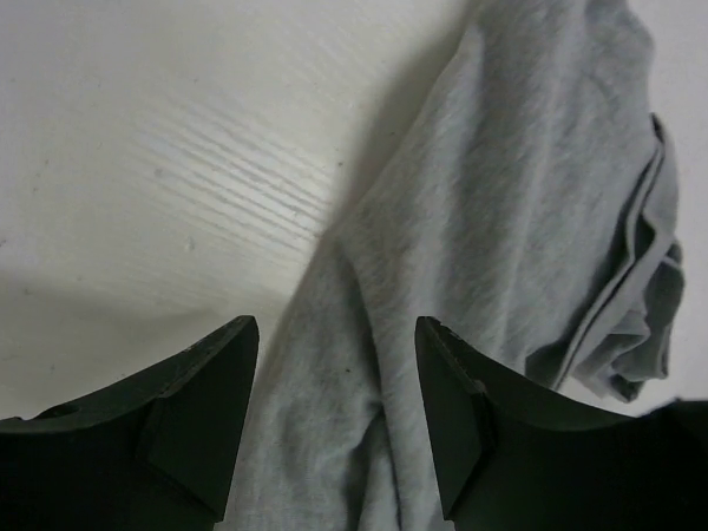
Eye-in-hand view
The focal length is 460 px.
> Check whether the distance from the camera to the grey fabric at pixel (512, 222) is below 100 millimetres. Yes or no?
No
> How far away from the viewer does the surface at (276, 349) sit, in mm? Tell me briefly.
The depth at the surface at (276, 349) is 177 millimetres.
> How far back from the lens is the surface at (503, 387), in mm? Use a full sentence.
The camera is separated from the surface at (503, 387) by 85 millimetres.
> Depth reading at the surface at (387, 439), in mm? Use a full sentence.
The camera's distance to the surface at (387, 439) comes out to 199 millimetres.
